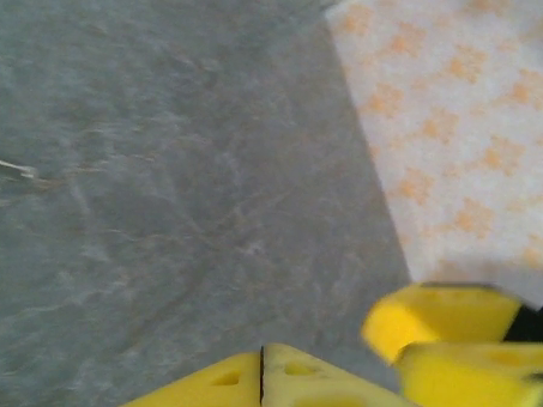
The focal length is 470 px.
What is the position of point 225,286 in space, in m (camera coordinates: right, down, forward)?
(-0.030, 0.055, 0.310)

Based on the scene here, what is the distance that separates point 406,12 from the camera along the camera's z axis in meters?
0.714

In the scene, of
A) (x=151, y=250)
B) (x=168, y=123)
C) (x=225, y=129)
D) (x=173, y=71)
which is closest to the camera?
(x=151, y=250)

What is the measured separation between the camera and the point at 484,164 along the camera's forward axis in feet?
2.154

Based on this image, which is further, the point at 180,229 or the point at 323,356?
the point at 323,356

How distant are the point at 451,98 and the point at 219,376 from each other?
0.683m

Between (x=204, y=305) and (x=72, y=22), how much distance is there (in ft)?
0.607

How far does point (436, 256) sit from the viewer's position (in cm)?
68.8

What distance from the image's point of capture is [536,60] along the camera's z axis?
2.048 ft

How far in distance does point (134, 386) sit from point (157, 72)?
0.669 feet

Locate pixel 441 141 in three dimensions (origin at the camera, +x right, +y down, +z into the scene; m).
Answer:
(0.247, -0.090, 0.687)

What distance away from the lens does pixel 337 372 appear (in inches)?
3.11

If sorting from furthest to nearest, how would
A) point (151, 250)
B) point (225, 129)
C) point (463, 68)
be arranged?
point (463, 68)
point (225, 129)
point (151, 250)

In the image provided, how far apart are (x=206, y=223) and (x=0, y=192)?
0.449 feet

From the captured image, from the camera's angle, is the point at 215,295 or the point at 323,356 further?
the point at 323,356

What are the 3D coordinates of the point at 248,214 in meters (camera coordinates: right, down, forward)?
(-0.017, 0.009, 0.362)

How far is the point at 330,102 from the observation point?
609 mm

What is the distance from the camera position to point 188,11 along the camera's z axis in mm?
385

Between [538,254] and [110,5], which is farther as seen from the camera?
[538,254]

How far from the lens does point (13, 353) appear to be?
18.5 cm

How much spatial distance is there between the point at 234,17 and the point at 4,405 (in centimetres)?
38.2

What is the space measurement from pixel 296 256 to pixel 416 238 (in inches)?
14.12

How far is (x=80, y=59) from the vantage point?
26.6cm
